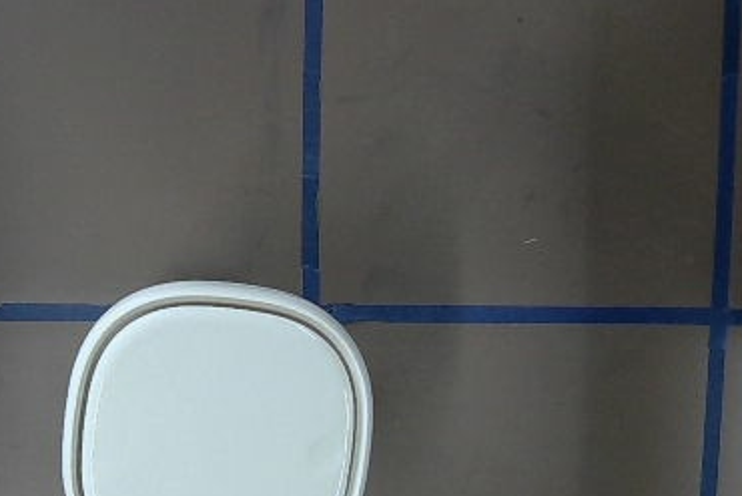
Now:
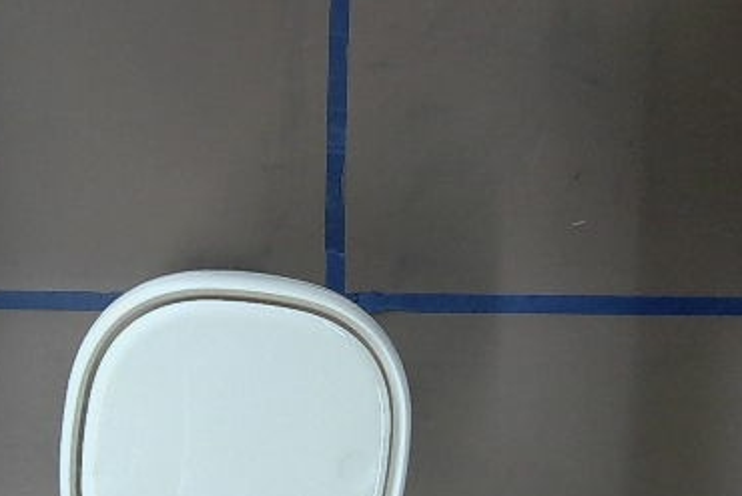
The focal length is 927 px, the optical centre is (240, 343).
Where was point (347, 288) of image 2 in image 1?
[322, 300]
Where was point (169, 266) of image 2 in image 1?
[159, 278]
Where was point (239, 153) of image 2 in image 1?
[223, 178]
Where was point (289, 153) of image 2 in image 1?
[268, 178]
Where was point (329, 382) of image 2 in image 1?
[300, 379]
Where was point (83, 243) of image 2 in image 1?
[82, 260]
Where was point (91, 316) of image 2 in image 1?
[89, 324]
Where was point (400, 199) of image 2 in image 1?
[368, 219]
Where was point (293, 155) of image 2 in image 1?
[272, 180]
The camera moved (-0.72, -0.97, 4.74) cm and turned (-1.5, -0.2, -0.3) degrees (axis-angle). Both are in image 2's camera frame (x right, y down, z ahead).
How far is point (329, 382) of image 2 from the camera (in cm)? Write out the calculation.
Match in image 1: (300, 379)
Lens distortion: small
Corrected for the turn = (300, 379) rotated by (1.5, 0.2, 0.3) degrees = (303, 355)
Shift in y = 355 - 382 = -27 px
Pixels from centre = 355 - 343 = 12 px
Depth = (focal length * move down - pixels from centre * move ahead) / shift = (927 * (-0.97) - 12 * 4.74) / (-27) = (-899.19 - 56.88) / (-27) = -956.07 / (-27) = 35.4 cm
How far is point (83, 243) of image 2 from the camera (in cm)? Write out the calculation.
Match in image 1: (82, 260)
Lens distortion: small
Corrected for the turn = (82, 260) rotated by (1.5, 0.2, 0.3) degrees = (85, 235)
Shift in y = 235 - 243 = -8 px, too small to triangulate
Depth: about 46.5 cm
